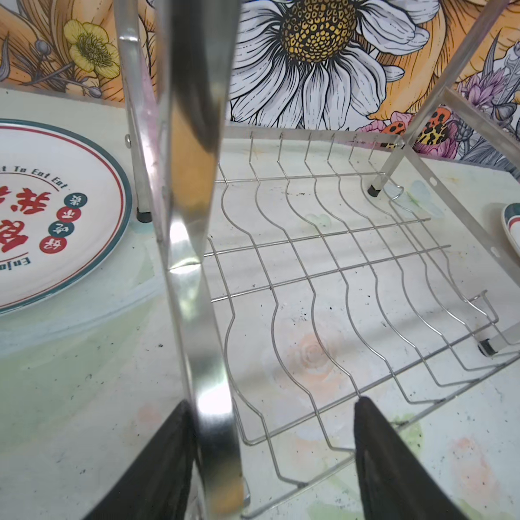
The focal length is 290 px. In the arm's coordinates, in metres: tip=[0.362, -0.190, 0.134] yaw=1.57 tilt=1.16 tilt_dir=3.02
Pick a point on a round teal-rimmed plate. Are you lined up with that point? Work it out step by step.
Round teal-rimmed plate: at (2, 199)
Going straight down, the gripper lands at: (224, 458)
Gap right in the picture ≈ -0.211 m
Gap up in the picture ≈ 0.169 m
Picture right, in the arm's axes = (cos(yaw), sin(yaw)) = (cos(1.57), sin(1.57)) = (0.001, 1.000)
Picture up, in the arm's axes = (-sin(yaw), cos(yaw)) = (-1.000, 0.001)
Move = gap right × picture right + gap up × picture up = -0.211 × (0.001, 1.000) + 0.169 × (-1.000, 0.001) = (-0.169, -0.211) m
Goal = tip + move = (0.362, -0.190) + (-0.169, -0.211) = (0.193, -0.401) m
Distance to move = √((-0.169)² + (-0.211)²) = 0.270 m
Lined up (within 0.02 m)? 0.270 ≥ 0.02, so no
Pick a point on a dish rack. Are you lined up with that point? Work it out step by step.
Dish rack: at (297, 242)
Going straight down, the gripper lands at: (224, 458)
Gap right in the picture ≈ 0.057 m
Gap up in the picture ≈ 0.186 m
Picture right, in the arm's axes = (cos(yaw), sin(yaw)) = (cos(1.57), sin(1.57)) = (0.001, 1.000)
Picture up, in the arm's axes = (-sin(yaw), cos(yaw)) = (-1.000, 0.001)
Move = gap right × picture right + gap up × picture up = 0.057 × (0.001, 1.000) + 0.186 × (-1.000, 0.001) = (-0.186, 0.057) m
Goal = tip + move = (0.362, -0.190) + (-0.186, 0.057) = (0.176, -0.133) m
Distance to move = √((-0.186)² + 0.057²) = 0.195 m
Lined up (within 0.02 m)? 0.195 ≥ 0.02, so no
